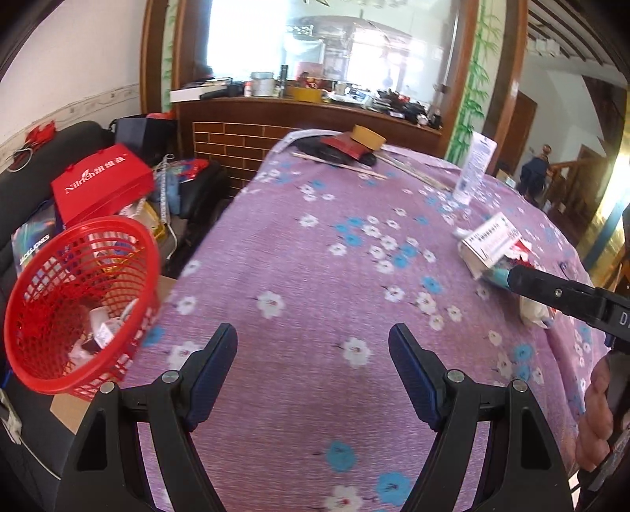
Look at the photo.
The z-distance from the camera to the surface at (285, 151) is 0.480 metres.
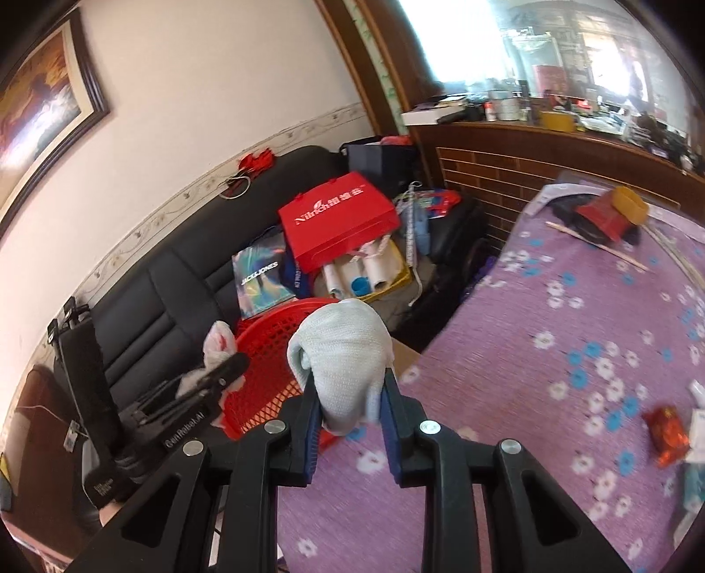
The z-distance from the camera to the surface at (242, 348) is 0.345 metres.
